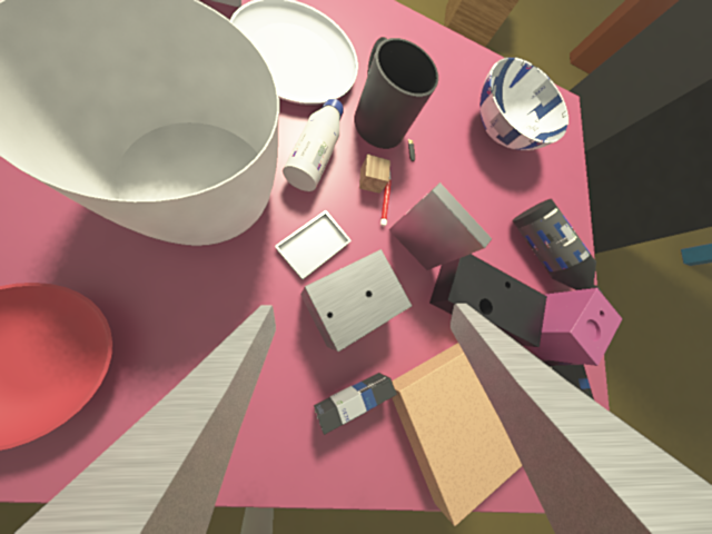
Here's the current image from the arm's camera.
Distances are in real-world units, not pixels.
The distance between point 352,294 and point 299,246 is 11 centimetres.
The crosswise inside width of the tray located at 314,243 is 5 centimetres.
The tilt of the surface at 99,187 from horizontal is 80°.
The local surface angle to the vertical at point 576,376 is 51°.
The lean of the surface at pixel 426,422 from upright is 90°.
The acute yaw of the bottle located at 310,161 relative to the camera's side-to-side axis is 70°.
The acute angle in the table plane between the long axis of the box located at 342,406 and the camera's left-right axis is 21°.
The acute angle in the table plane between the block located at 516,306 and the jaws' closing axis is 24°.
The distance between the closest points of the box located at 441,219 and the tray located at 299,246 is 7 centimetres.
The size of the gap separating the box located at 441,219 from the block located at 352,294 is 7 centimetres.
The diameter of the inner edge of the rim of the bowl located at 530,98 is 17 centimetres.
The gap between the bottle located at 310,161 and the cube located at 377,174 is 5 centimetres.
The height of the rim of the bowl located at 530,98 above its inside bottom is 7 centimetres.
